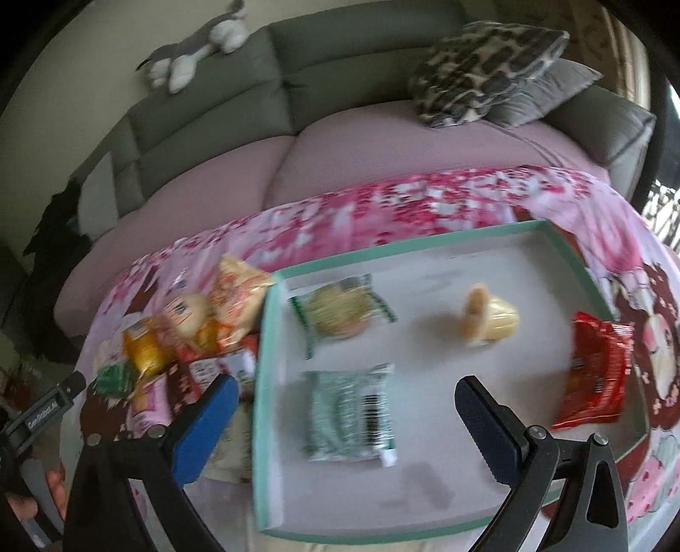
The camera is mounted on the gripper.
- In this picture, how far from the camera is pixel (442, 435) in mm?
- 155mm
- Identify whichever of pixel (226, 116) and pixel (206, 359) lies farther from the camera.
- Pixel (226, 116)
- I want to know how far pixel (384, 488) is from the camera. I need it in mm.
- 143mm
- I want to know how far pixel (236, 305) is from pixel (394, 277). I need it in mm.
- 149mm
- how far away is pixel (206, 359) from pixel (384, 488)
I need it in mm.
- 172mm
- distance from camera to pixel (383, 318) in mm?
- 222mm
